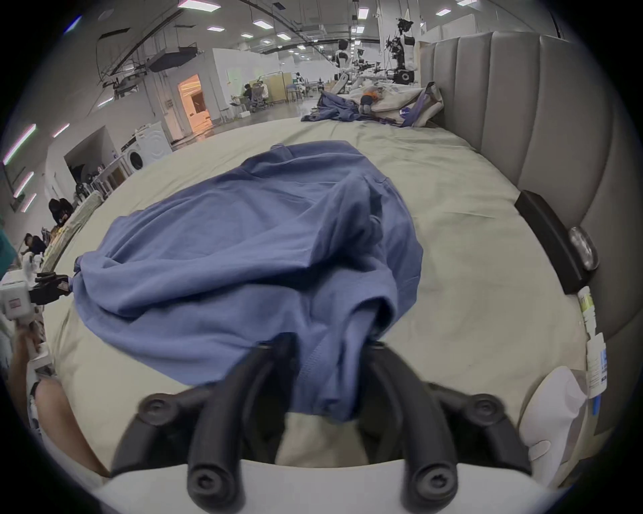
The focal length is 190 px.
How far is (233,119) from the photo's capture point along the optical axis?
467.0 centimetres

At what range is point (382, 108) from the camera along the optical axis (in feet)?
1.57

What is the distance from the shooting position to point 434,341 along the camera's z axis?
0.11 metres

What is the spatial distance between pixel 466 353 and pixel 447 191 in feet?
0.68

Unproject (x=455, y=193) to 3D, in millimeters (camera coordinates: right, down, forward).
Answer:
(181, -86, 207)

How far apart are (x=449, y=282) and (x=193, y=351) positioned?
0.691 feet

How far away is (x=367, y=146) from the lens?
12.95 inches

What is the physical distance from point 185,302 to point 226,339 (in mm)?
57

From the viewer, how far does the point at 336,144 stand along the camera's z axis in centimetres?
26.6

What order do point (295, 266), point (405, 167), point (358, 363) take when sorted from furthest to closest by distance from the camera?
point (405, 167) → point (295, 266) → point (358, 363)

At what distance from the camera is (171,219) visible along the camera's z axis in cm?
23.2

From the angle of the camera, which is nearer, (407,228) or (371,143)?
(407,228)

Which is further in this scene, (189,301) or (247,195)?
(247,195)

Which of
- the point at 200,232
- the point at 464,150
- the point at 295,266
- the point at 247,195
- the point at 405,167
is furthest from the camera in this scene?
the point at 464,150

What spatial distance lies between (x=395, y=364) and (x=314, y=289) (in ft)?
0.26

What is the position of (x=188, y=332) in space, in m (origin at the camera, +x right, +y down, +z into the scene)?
(-0.110, 0.062, 0.124)

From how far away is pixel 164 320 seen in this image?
128 millimetres

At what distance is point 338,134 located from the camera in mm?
412

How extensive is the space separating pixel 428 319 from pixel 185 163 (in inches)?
28.70

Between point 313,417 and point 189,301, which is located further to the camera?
point 189,301

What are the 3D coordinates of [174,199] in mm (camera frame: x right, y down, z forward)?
(-268, -106, 270)

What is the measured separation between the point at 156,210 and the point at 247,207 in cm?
22.1

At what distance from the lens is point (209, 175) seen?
0.34m
